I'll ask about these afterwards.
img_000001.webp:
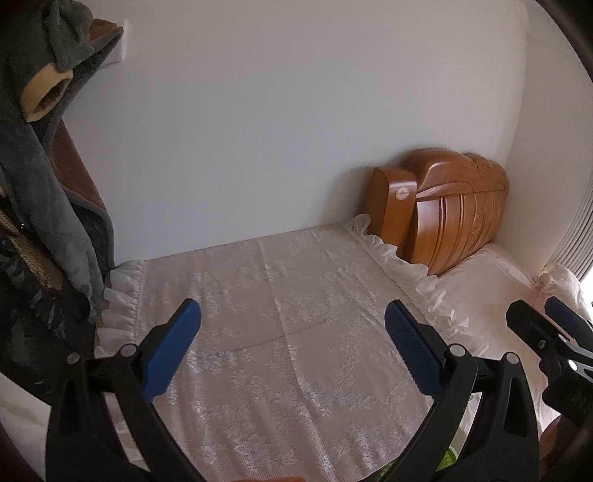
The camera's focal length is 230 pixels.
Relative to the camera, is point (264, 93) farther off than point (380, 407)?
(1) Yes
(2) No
1
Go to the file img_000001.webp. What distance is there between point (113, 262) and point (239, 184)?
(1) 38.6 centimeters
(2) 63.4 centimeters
1
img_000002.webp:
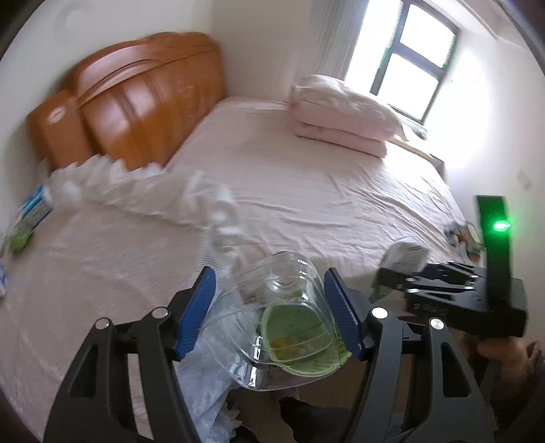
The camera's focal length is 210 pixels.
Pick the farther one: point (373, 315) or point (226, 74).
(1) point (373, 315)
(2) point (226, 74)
2
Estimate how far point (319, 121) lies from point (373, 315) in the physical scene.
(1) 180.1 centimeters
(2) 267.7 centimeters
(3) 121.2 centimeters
3
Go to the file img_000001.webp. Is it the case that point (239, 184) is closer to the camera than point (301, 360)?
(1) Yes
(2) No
2
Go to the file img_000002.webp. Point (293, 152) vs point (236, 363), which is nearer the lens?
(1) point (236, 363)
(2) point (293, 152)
1
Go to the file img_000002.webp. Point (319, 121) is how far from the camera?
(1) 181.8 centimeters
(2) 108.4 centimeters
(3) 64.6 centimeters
2
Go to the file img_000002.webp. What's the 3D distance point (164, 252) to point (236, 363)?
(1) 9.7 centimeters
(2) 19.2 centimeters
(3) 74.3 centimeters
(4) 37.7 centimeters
2
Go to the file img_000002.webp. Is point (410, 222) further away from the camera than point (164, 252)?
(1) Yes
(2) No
1
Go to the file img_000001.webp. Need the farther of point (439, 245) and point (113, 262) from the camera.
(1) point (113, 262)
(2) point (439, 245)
2
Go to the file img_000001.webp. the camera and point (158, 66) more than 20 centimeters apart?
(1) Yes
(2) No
1
